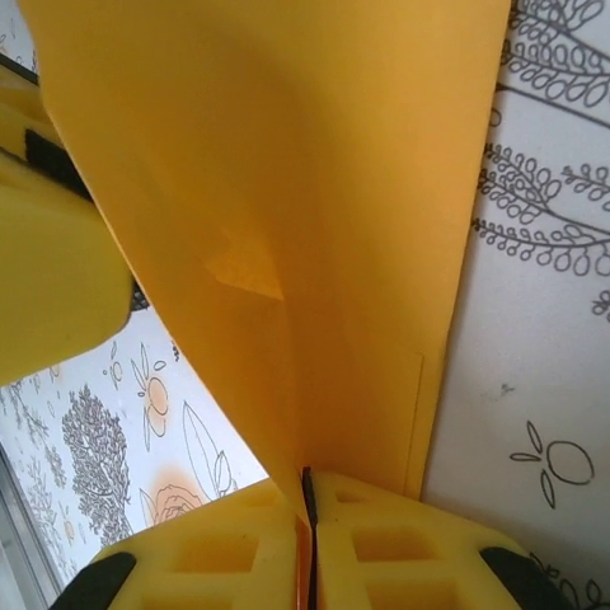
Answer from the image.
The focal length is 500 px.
The approach depth from the fingertips to the orange-yellow paper at (276, 153) is about 1.6 cm.
In its own frame, the gripper should go toward the orange-yellow paper at (276, 153) by 0.5 cm left and 6.0 cm up.
